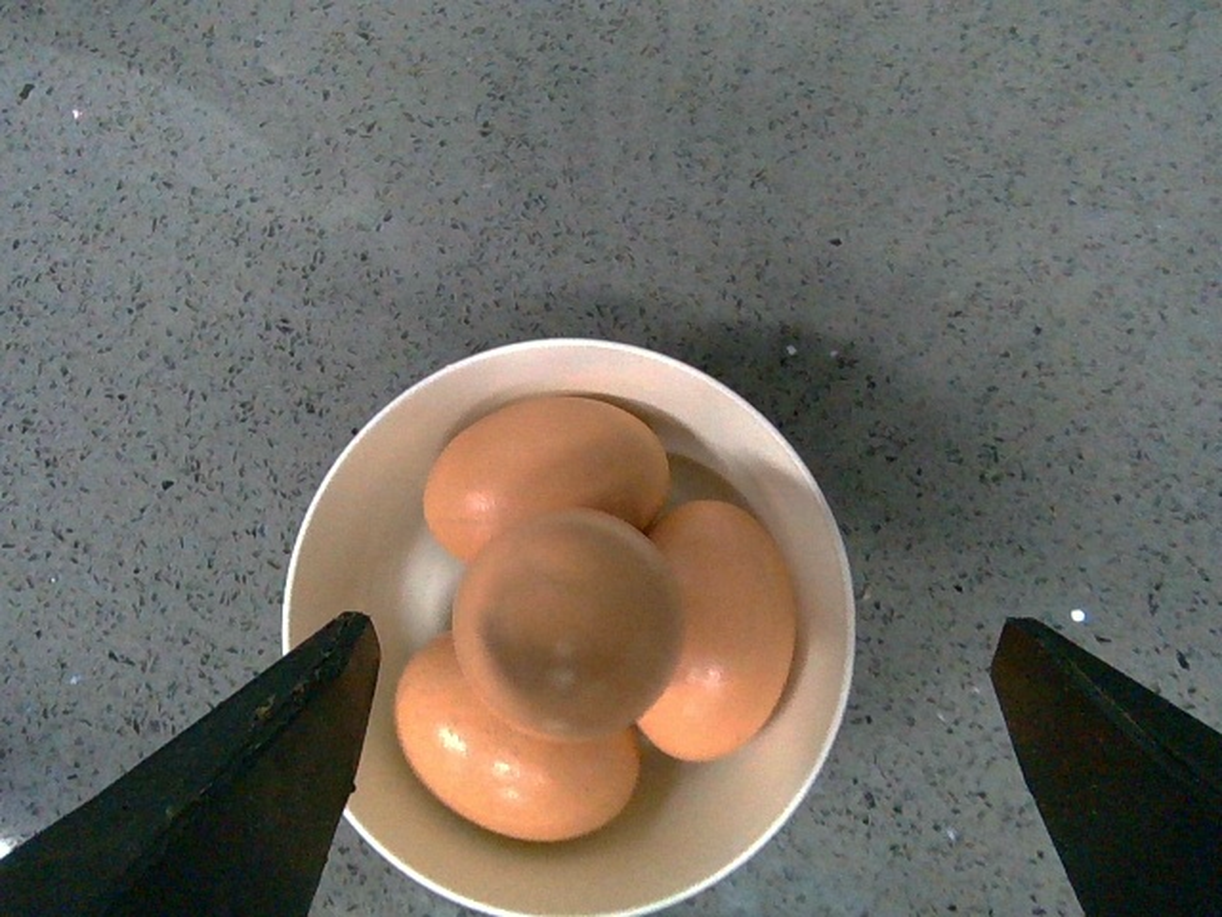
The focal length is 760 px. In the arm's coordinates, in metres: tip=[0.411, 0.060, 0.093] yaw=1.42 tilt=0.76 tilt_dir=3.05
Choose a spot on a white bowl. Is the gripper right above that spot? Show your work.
White bowl: at (367, 554)
Where the gripper would land: (667, 641)
Offset right in the picture ~ -0.068 m
Offset up in the picture ~ 0.019 m
Picture right, in the arm's axes = (cos(yaw), sin(yaw)) = (cos(1.42), sin(1.42)) = (0.150, 0.989)
Picture up, in the arm's axes = (-sin(yaw), cos(yaw)) = (-0.989, 0.150)
Move = offset right * picture right + offset up * picture up = -0.068 * (0.150, 0.989) + 0.019 * (-0.989, 0.150) = (-0.029, -0.064) m
Target = tip + move = (0.411, 0.060) + (-0.029, -0.064) = (0.382, -0.004) m
Length of the move = sqrt((-0.029)**2 + (-0.064)**2) = 0.070 m
Lined up (within 0.02 m)? 0.070 >= 0.02, so no
